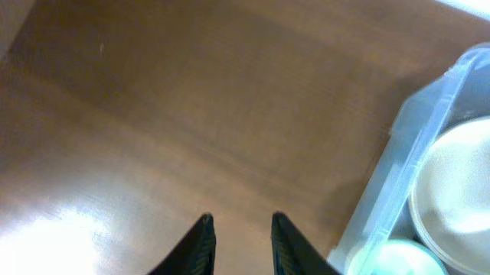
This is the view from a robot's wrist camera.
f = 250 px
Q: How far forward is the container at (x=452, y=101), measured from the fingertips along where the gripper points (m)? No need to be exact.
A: 0.18 m.
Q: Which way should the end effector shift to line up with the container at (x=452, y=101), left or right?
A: Right.
